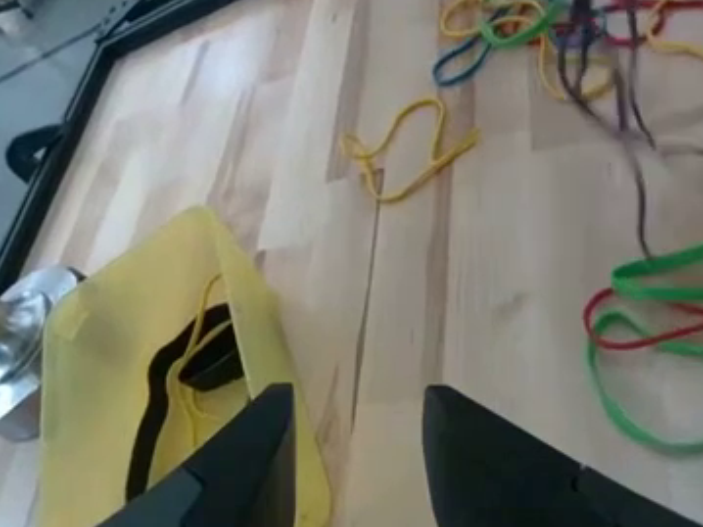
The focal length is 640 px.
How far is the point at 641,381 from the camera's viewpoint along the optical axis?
25.6cm

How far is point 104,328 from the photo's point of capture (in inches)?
15.06

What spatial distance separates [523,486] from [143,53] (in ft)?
2.30

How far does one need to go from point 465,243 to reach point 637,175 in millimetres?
85

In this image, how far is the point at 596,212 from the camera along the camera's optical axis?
1.011 feet

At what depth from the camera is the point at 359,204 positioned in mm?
388

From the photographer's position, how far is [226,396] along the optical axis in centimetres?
35.0

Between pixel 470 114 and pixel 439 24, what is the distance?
97 mm

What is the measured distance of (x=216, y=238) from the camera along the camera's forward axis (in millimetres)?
331

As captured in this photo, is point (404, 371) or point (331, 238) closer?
point (404, 371)

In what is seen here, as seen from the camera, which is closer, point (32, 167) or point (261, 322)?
point (261, 322)

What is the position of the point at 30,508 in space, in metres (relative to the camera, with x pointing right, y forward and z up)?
(-0.205, 0.380, -0.156)

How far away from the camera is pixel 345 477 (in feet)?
0.96

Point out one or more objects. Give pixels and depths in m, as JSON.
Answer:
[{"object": "bin", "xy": [161, 394], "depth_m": 0.364}]

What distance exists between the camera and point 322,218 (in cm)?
39.7

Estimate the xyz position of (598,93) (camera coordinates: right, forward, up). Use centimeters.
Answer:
(12.8, 34.8, 8.9)

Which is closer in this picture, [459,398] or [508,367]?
[459,398]

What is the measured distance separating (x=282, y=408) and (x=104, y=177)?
0.53m
